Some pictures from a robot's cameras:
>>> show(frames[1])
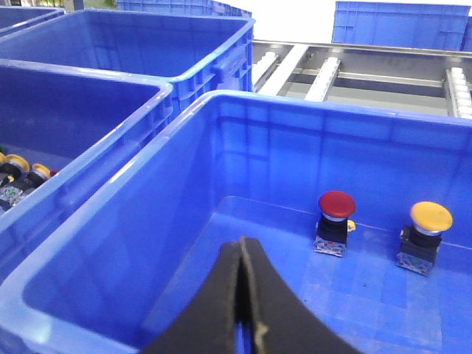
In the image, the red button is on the right.
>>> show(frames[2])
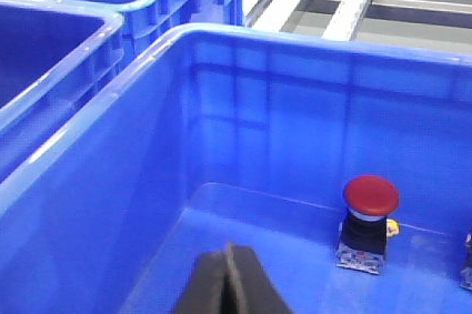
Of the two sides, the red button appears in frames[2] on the right.
